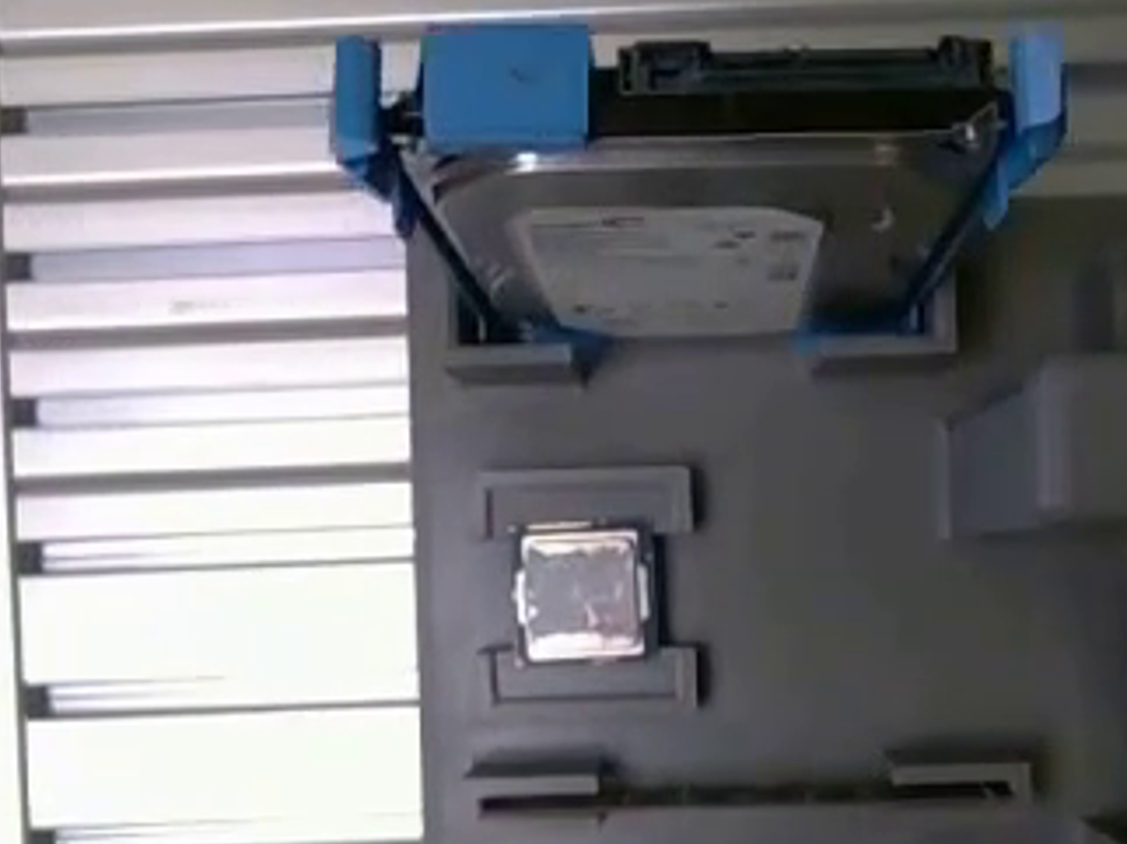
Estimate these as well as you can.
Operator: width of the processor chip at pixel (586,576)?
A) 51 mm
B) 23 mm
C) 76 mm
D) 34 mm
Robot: D
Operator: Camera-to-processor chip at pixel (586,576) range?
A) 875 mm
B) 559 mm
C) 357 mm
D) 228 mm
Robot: C
